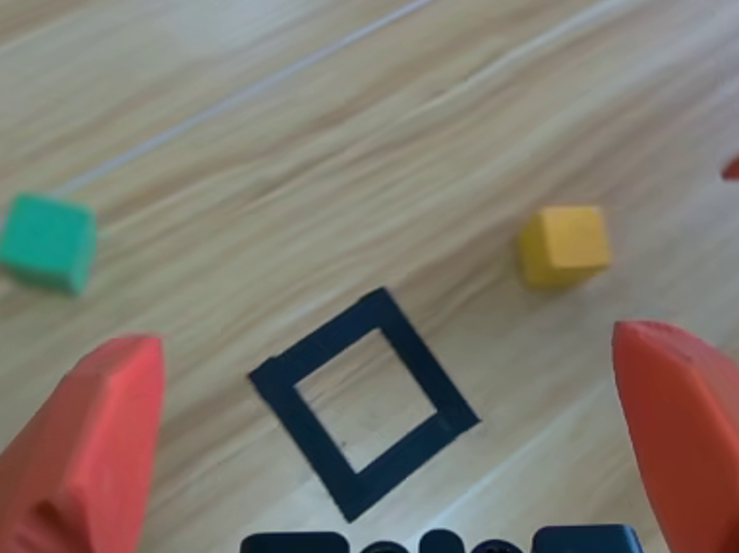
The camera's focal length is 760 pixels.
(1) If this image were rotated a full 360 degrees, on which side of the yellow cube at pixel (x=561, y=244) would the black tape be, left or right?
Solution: left
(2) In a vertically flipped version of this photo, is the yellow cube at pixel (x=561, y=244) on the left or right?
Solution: right
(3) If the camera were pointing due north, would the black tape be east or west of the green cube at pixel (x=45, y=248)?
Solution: east
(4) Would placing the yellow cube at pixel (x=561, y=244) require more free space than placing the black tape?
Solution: no
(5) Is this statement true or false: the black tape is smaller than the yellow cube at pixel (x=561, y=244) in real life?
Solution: false
